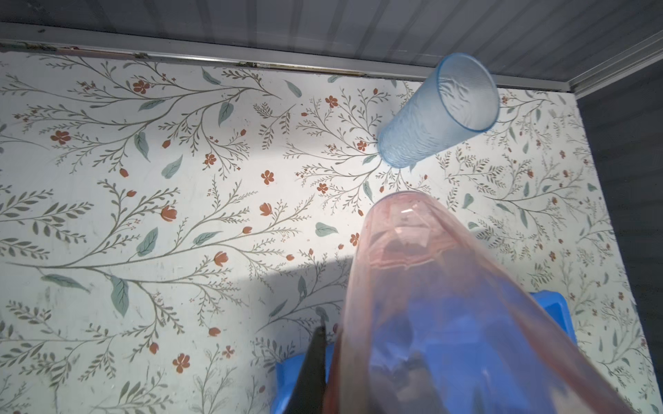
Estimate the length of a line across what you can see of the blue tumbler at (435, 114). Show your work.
Actual span ≈ 7.3 cm
Edge pixels: (413, 94), (464, 140)
Apparent span = √((464 - 413)² + (140 - 94)²) = 69 px
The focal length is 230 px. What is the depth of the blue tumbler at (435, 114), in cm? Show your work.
Distance from the camera = focal length × actual span / apparent span = 230 × 7.3 / 69 = 24.3 cm
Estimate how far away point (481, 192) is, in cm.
40.9
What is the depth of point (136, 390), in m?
0.231
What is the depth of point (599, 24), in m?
0.406
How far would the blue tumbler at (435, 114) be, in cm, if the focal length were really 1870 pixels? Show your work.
Distance from the camera = focal length × actual span / apparent span = 1870 × 7.3 / 69 = 197.8 cm
